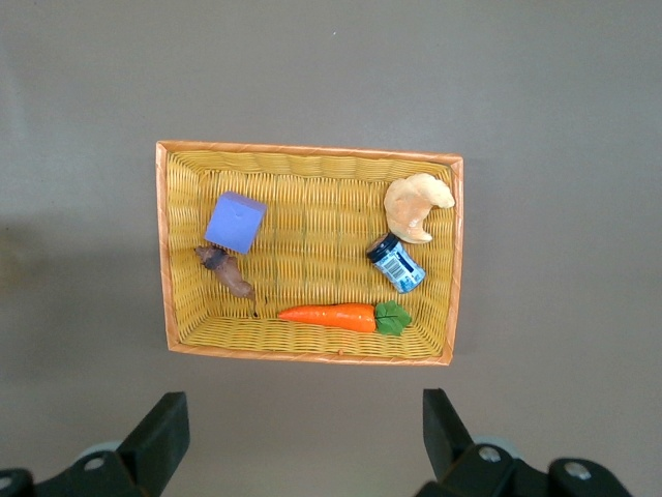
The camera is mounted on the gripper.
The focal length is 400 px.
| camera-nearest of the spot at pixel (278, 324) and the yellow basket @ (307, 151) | the yellow basket @ (307, 151) |
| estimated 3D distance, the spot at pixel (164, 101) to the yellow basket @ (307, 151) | 22.8cm |
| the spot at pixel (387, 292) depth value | 58.9cm |
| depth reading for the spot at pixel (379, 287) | 59.0cm |
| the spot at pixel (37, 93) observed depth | 55.9cm |
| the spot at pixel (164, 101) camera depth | 55.9cm |
